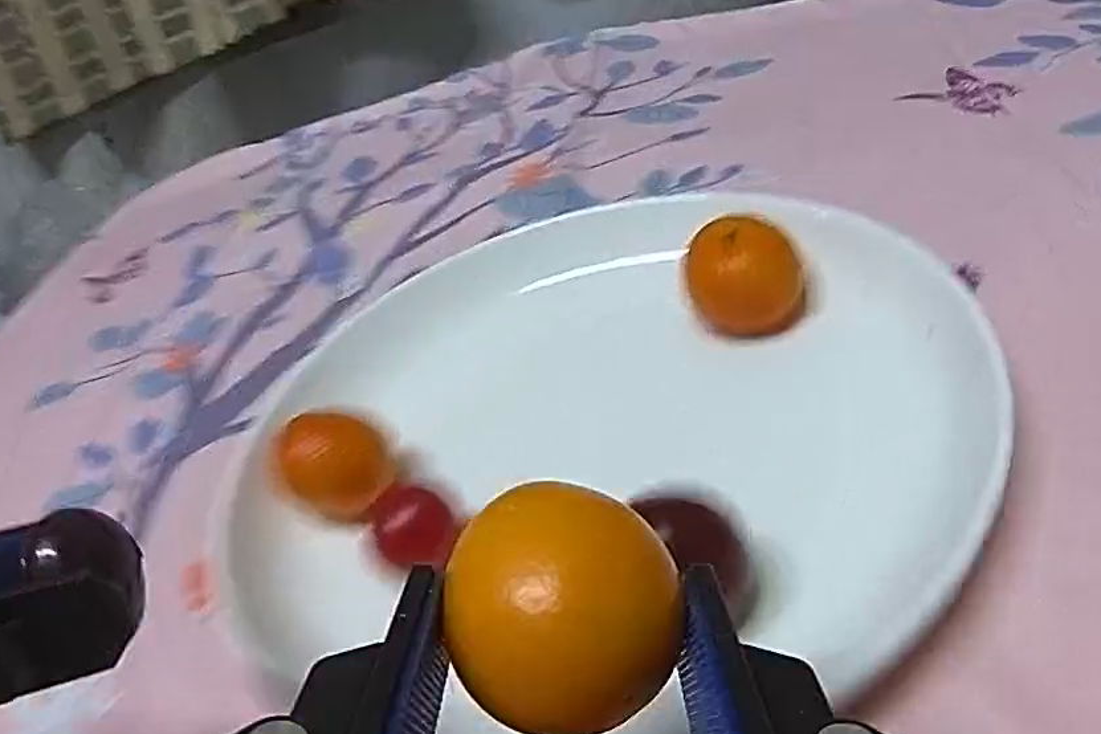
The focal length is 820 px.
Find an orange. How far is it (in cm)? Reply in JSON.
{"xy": [562, 614], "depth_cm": 10.2}
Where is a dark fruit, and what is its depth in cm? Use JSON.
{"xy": [694, 530], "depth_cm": 18.8}
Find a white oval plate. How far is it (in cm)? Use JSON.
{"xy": [857, 440], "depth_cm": 24.1}
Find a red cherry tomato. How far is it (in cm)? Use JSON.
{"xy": [415, 530], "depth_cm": 23.2}
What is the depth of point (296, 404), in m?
0.307
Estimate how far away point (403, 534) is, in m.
0.233
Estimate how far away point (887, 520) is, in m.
0.213
